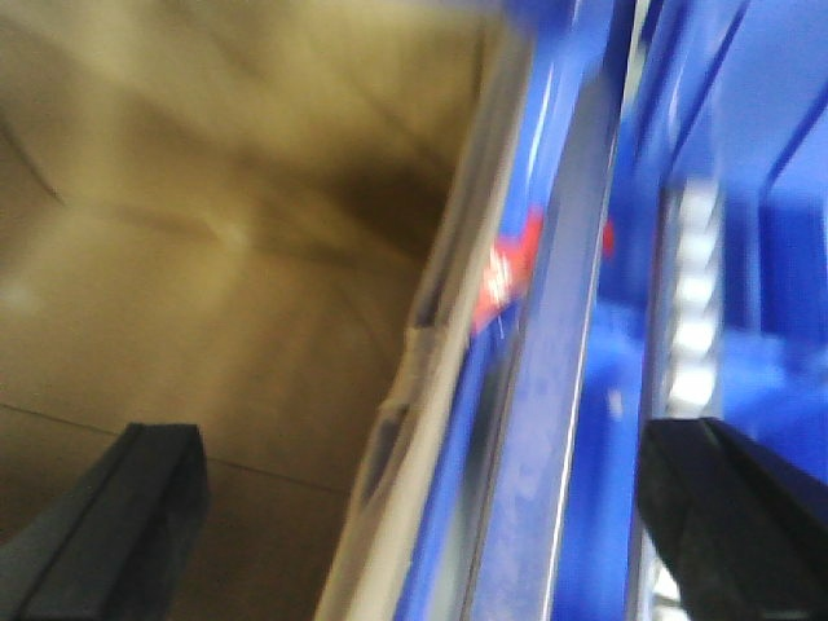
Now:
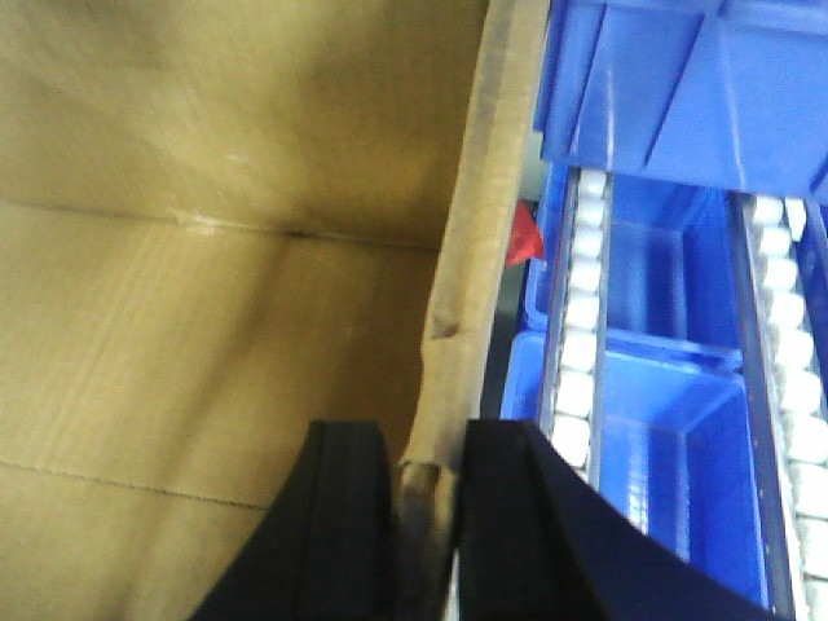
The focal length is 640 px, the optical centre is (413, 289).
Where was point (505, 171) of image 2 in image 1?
moved
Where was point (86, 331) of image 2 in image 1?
hidden
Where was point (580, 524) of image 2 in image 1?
on the gripper
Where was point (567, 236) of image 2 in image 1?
[670, 280]
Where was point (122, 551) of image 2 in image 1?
out of view
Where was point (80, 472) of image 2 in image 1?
out of view
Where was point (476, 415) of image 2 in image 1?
on the gripper
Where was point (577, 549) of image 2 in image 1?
on the gripper
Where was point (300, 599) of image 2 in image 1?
on the gripper
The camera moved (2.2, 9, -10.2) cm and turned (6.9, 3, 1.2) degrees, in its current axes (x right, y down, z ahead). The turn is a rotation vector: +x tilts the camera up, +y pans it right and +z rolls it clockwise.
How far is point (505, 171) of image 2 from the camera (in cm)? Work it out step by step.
Same point in image 1: it moved, so can't triangulate
Depth by eye ~ 14.5 cm
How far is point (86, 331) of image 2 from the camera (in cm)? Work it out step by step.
Same point in image 1: hidden, so can't triangulate
Depth by eye ~ 32.6 cm
